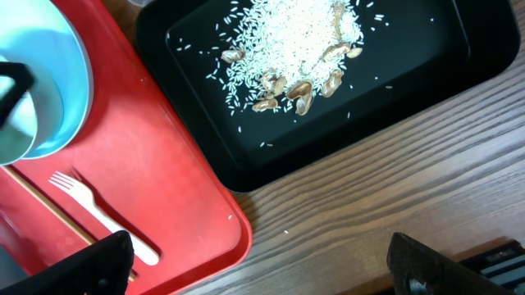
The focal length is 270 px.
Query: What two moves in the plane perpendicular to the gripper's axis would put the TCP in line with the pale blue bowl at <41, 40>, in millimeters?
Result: left: 224, then up: 58
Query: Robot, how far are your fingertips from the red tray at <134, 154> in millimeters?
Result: 252
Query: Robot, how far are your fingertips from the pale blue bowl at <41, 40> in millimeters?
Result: 317
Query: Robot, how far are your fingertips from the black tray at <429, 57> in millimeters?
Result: 248
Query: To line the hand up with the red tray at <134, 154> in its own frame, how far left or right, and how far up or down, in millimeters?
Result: left: 144, then down: 62
